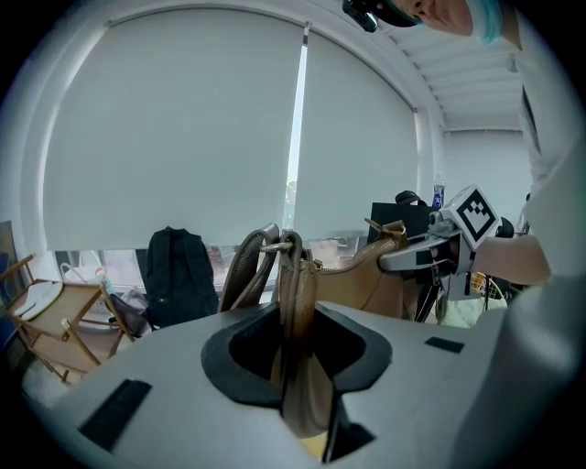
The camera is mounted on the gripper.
The picture puts the spot at x=343, y=177 at a depth of 89.3 centimeters.
The spot at x=335, y=180 has a depth from the camera of 87.1 centimeters.
From where the picture was taken, the spot at x=312, y=310 is about 8.6 centimeters away.
The distance between the lens and the spot at x=184, y=270 is 53.5 centimeters.
From the spot at x=343, y=177 to the spot at x=312, y=310 it is 97.9 centimeters.
Looking through the camera, the spot at x=208, y=162 is about 57.7 centimeters away.
